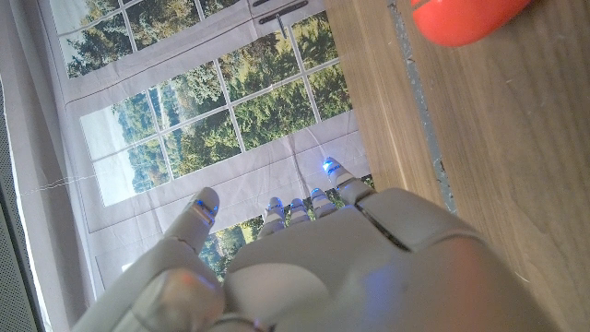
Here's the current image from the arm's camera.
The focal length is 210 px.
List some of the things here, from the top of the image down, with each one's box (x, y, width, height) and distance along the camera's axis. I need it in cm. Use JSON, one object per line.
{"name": "red plastic object", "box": [411, 0, 119, 46], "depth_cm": 10.9}
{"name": "window print curtain", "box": [40, 0, 329, 296], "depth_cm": 53.0}

